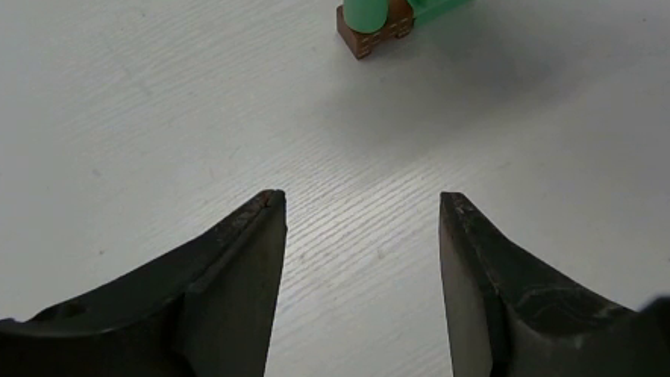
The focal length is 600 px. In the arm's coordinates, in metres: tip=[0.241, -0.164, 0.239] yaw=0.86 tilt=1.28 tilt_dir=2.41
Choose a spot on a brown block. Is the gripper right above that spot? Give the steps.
Brown block: at (397, 26)
Where the gripper would land: (343, 308)
Gap right in the image ≈ 0.031 m
Gap up in the image ≈ 0.185 m
Image right, in the arm's axes = (cos(yaw), sin(yaw)) = (cos(0.86), sin(0.86)) = (0.652, 0.758)
Image up, in the arm's axes = (-sin(yaw), cos(yaw)) = (-0.758, 0.652)
Move = gap right * image right + gap up * image up = 0.031 * (0.652, 0.758) + 0.185 * (-0.758, 0.652) = (-0.120, 0.144) m
Target = tip + move = (0.241, -0.164) + (-0.120, 0.144) = (0.121, -0.020) m
Distance to move = sqrt((-0.120)^2 + 0.144^2) = 0.187 m
Lined up (within 0.02 m)? 0.187 >= 0.02, so no
